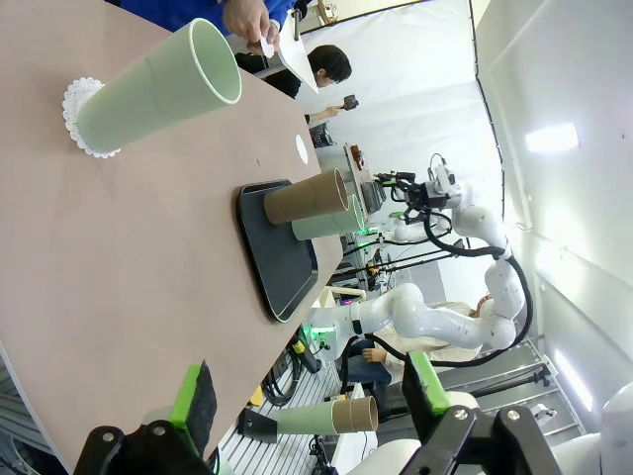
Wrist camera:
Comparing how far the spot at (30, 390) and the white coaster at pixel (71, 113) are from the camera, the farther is the white coaster at pixel (71, 113).
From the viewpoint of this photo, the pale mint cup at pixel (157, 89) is 0.263 m away.
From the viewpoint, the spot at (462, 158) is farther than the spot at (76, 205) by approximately 2.933 m.
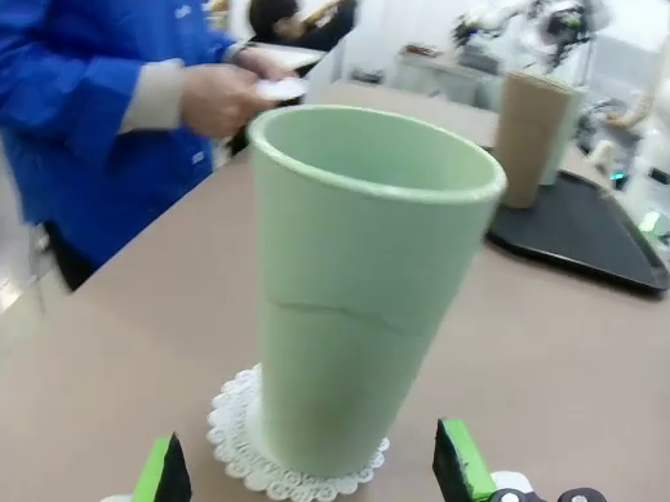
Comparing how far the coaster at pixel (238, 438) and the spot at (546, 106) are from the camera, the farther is the spot at (546, 106).
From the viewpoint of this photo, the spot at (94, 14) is 0.427 m away.
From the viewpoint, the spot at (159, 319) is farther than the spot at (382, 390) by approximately 0.115 m.
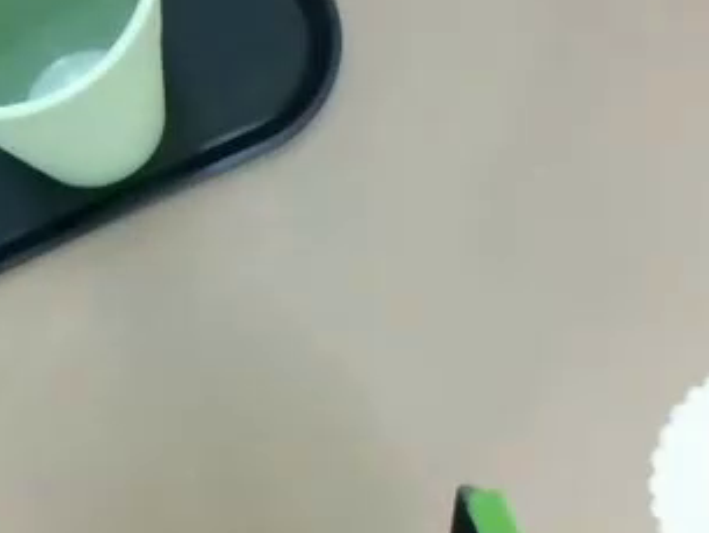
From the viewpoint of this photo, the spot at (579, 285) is 0.385 m away.
